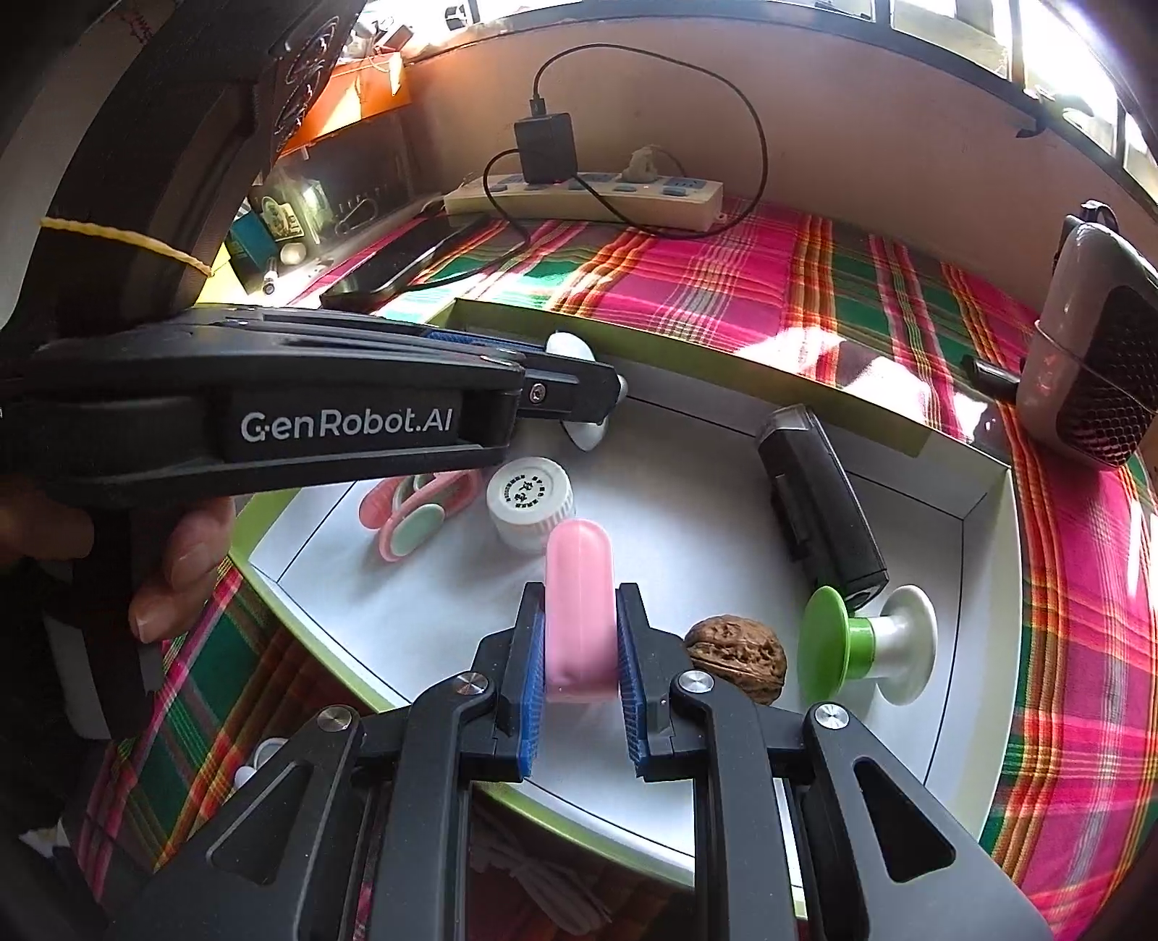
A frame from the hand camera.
Query: Along the image's horizontal, which way should someone push the white bottle cap @ (528, 491) to move it toward the walnut, left or right? Return JSON.
Result: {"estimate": "right"}
Query: In a pixel editor, which arrow, left or right, would you hold to drag a marker placed on the white bottle cap @ (528, 491) over to the walnut? Return JSON.
Result: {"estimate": "right"}
